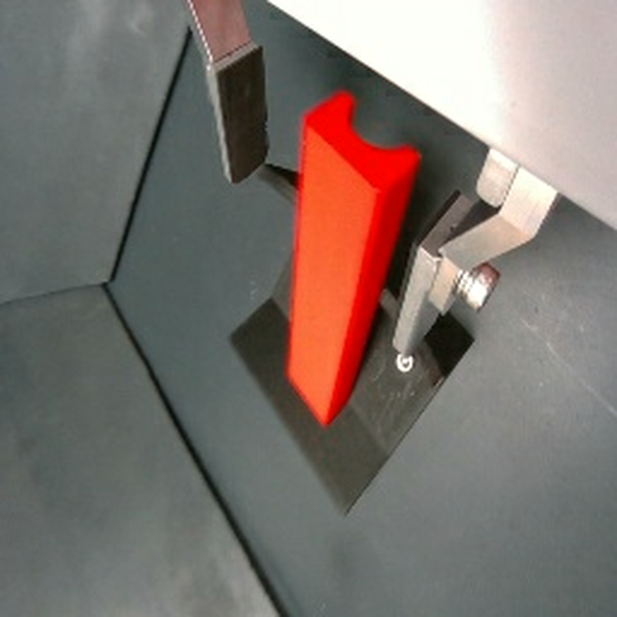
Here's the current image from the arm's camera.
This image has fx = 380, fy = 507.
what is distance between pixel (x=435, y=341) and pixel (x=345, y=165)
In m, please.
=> Around 0.089 m.
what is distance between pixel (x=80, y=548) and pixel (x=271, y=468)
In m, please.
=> Around 0.176 m.
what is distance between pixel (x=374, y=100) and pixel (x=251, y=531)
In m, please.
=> Around 0.273 m.
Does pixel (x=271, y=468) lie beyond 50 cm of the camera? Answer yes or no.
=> No.
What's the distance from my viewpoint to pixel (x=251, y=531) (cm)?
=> Around 32.3 cm.
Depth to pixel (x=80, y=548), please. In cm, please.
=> Around 32.2 cm.
